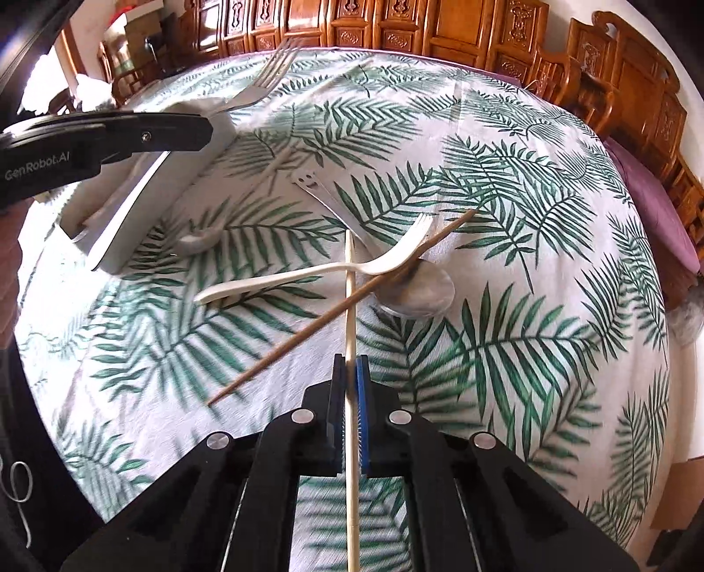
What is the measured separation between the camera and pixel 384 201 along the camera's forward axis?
0.620 ft

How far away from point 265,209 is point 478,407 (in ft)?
0.635

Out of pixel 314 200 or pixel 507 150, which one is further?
pixel 507 150

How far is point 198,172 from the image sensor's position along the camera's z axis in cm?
21.6

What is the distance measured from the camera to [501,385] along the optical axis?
0.422 feet

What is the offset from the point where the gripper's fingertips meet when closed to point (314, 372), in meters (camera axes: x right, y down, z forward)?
(-0.020, 0.003, 0.008)

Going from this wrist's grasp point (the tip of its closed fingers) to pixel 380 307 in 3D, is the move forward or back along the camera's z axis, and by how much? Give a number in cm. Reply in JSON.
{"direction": "forward", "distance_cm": 2.3}

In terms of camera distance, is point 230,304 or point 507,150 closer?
point 230,304

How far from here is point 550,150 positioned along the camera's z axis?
23.9cm

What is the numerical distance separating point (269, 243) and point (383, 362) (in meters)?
0.107

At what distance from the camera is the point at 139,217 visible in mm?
172

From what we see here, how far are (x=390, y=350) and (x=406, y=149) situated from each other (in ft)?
0.608

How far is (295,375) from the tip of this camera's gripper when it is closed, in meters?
0.032

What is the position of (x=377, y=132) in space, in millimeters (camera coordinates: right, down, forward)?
(27, -164, 235)

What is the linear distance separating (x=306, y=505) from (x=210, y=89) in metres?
0.628

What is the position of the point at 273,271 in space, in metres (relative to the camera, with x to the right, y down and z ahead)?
(-0.048, -0.016, 0.165)

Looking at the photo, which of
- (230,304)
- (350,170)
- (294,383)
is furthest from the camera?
(350,170)

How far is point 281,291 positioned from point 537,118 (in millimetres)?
460

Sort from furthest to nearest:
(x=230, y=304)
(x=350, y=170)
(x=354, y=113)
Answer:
(x=354, y=113) > (x=350, y=170) > (x=230, y=304)

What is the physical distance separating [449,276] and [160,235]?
0.229m

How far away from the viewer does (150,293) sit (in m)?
0.162

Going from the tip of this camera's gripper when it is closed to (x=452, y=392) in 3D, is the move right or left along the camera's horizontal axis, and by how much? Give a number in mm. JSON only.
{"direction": "right", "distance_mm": 52}

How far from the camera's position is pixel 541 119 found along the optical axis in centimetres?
28.6

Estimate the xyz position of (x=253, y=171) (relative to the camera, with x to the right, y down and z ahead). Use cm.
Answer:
(-8.7, -11.2, 21.3)

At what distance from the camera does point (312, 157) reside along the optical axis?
217 millimetres

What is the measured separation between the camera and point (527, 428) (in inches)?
4.56

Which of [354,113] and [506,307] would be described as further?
[354,113]
